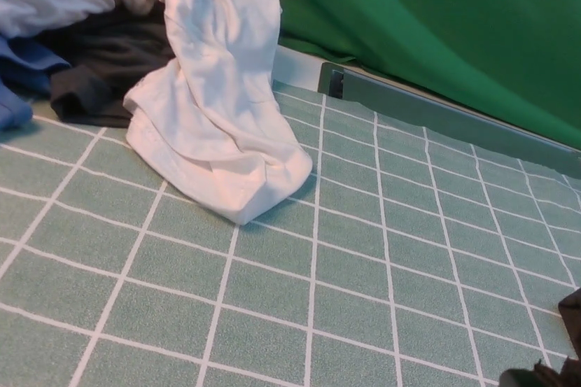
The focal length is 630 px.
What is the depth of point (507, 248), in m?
0.45
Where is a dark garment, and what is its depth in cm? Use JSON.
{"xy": [112, 45], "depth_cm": 40.2}
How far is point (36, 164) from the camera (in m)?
0.34
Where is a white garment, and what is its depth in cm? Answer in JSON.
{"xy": [208, 133], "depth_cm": 39.7}
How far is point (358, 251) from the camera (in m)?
0.38
